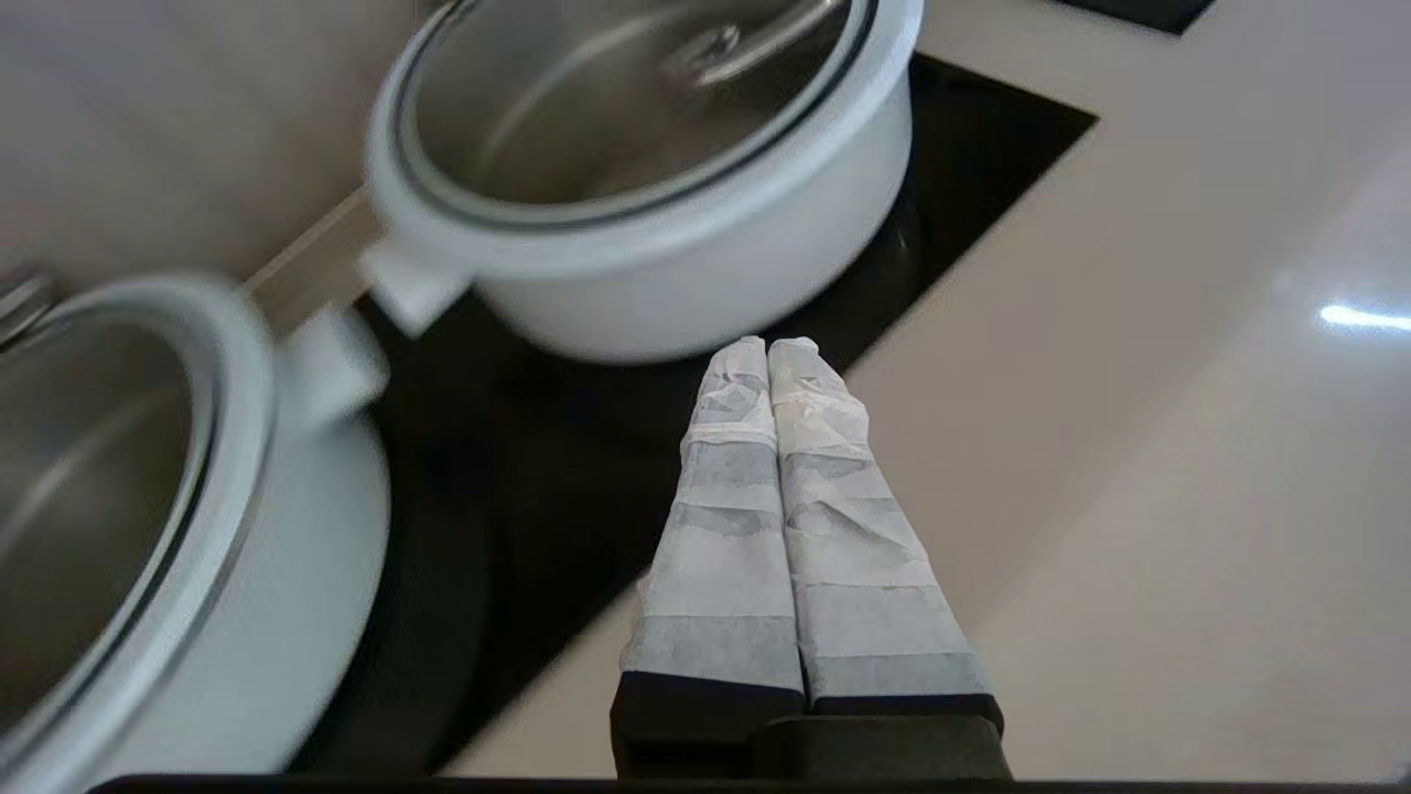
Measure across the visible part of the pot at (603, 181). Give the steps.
True span ≈ 30.7 cm
Edges: (368, 181), (900, 181)
Apparent span = 900 - 368 = 532 px
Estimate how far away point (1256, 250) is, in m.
0.396
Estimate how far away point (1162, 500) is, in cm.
33.8
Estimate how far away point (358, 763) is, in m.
0.367
